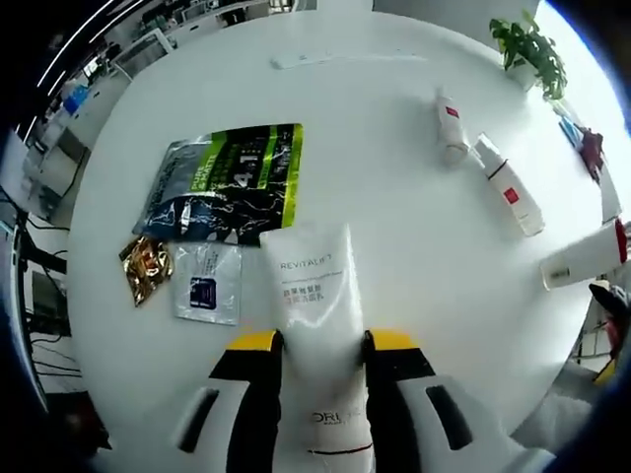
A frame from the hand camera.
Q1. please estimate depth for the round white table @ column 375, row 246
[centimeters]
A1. Its depth is about 14.5 centimeters.

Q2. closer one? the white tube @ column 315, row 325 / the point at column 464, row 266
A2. Should be the white tube @ column 315, row 325.

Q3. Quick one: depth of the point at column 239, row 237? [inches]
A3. Looks like 5.8 inches.

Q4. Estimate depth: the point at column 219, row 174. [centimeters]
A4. Estimated at 16.4 centimeters.

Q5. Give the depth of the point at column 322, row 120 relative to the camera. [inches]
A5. 7.3 inches from the camera.

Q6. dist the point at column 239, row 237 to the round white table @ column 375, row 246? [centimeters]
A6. My estimate is 9.9 centimeters.

